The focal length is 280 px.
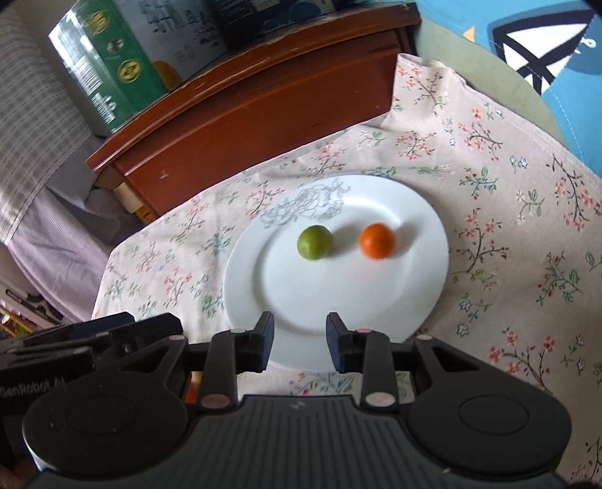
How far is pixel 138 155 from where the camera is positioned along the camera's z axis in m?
0.335

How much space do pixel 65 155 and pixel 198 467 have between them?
687 millimetres

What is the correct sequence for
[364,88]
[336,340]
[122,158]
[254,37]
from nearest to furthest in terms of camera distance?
[336,340] < [364,88] < [122,158] < [254,37]

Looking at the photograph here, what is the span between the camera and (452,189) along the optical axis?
0.237m

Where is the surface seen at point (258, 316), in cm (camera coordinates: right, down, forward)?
(-3.2, 5.3, 23.1)

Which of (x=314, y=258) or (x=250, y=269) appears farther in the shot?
(x=250, y=269)

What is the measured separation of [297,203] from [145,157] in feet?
0.770

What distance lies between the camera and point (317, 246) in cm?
24.0

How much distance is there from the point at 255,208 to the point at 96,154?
252 mm

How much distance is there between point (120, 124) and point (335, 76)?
28.5 centimetres

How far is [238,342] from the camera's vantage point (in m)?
0.099

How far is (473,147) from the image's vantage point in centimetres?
22.7

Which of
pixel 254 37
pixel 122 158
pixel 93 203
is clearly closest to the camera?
pixel 122 158

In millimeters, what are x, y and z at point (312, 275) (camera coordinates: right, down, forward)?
(14, 19, 243)

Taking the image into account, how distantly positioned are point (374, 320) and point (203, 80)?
30.1cm

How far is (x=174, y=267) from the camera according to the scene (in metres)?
0.340

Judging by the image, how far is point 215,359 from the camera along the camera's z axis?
0.076 metres

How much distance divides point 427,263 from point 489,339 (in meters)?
0.076

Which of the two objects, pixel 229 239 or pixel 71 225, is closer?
pixel 229 239

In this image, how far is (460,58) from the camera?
0.189 meters

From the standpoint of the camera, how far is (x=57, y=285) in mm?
499

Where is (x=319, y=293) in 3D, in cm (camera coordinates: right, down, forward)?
(1.8, 3.3, 22.9)

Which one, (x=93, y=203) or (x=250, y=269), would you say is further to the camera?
(x=93, y=203)
